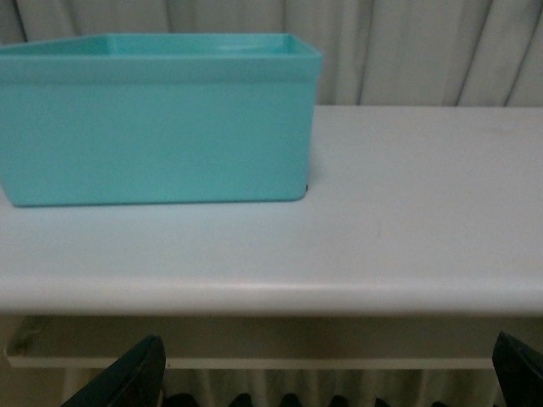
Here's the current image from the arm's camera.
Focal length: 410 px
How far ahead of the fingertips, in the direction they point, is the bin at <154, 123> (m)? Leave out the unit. 0.230
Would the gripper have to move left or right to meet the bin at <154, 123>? left
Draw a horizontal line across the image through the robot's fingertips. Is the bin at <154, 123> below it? no
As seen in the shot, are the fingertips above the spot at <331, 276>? no
